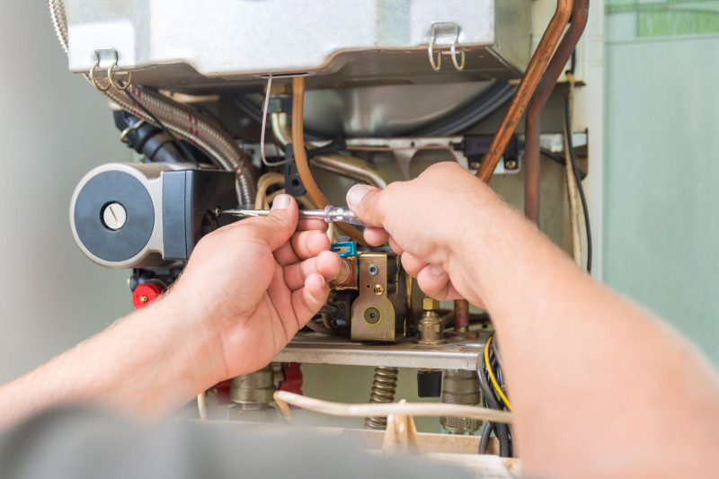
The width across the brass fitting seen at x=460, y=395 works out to 3.8 centimetres.
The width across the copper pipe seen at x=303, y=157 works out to 1.2 centimetres.
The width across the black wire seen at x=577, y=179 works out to 0.6 centimetres.
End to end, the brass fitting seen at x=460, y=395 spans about 6.5 centimetres.
